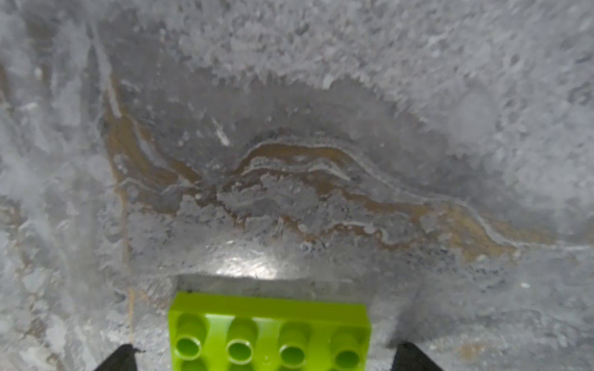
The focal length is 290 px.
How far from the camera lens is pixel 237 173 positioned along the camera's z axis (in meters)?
0.09

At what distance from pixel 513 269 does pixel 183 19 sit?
118mm

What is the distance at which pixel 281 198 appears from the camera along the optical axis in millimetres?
88

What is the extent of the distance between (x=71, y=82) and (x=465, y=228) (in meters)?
0.12

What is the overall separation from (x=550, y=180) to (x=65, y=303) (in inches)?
6.26

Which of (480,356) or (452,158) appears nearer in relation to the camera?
(452,158)

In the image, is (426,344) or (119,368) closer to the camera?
(119,368)

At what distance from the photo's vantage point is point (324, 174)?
8.6 centimetres

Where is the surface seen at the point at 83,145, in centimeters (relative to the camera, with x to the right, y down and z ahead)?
(-6.3, -1.1, 8.1)

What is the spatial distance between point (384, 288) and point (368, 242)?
17 mm

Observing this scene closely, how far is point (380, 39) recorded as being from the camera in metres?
0.08

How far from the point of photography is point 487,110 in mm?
83

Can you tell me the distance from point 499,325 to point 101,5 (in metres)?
0.15

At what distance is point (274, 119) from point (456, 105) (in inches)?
1.90

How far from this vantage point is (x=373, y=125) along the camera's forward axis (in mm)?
83

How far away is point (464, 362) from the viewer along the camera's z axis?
0.354 ft

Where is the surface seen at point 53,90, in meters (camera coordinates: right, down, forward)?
(-0.068, -0.025, 0.076)

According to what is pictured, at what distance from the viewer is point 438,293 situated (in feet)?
0.33

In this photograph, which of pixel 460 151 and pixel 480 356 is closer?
pixel 460 151

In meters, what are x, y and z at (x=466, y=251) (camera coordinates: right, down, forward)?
(0.052, 0.019, 0.095)

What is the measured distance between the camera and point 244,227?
3.55 inches
